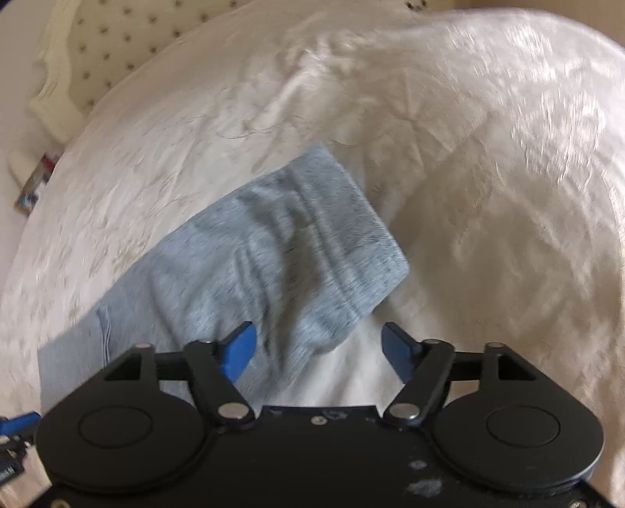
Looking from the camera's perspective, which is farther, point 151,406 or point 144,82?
point 144,82

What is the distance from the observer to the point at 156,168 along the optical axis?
52.2 centimetres

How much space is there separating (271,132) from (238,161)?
7.0 cm

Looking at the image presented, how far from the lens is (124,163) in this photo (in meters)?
0.622

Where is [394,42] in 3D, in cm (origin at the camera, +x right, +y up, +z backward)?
(15.1, 44.3, -45.6)

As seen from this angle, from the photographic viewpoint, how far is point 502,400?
2.12 inches

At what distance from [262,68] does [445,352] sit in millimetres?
749

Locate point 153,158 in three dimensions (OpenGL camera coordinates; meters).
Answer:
(-0.382, 0.233, -0.555)

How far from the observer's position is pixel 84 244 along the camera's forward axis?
499mm

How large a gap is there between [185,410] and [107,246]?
556 millimetres

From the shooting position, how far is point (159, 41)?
3.346 ft

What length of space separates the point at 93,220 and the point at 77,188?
1.318 feet

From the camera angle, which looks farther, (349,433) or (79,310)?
(79,310)

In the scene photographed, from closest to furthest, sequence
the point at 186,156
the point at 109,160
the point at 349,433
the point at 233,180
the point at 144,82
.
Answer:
the point at 349,433, the point at 233,180, the point at 186,156, the point at 109,160, the point at 144,82

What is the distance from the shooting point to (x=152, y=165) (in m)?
0.539

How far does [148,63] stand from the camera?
108.1 centimetres

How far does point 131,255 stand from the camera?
40.8 centimetres

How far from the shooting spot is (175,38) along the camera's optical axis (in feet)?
3.432

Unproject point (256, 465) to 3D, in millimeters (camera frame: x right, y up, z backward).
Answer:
(-12, -37, -42)

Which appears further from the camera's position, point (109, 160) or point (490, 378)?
point (109, 160)

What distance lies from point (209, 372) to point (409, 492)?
0.059 m

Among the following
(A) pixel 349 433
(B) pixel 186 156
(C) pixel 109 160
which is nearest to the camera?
(A) pixel 349 433

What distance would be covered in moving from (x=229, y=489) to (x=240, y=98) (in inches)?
25.87
